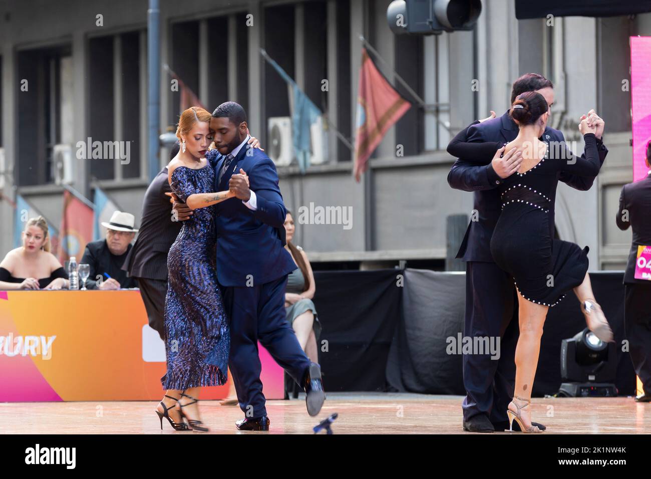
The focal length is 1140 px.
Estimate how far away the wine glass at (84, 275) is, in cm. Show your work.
Edge pixels: (83, 263), (83, 290)
True size ≈ 25.6 cm
Size in the image = 290 - 263 = 27 px
Depth = focal length * true size / size in the image = 1140 * 25.6 / 27 = 1080.9 cm
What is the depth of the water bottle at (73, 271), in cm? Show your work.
Edge pixels: (72, 256), (73, 290)
True size ≈ 32.3 cm
Size in the image = sqrt((73 - 72)^2 + (290 - 256)^2) = 34 px
Depth = focal length * true size / size in the image = 1140 * 32.3 / 34 = 1083.0 cm
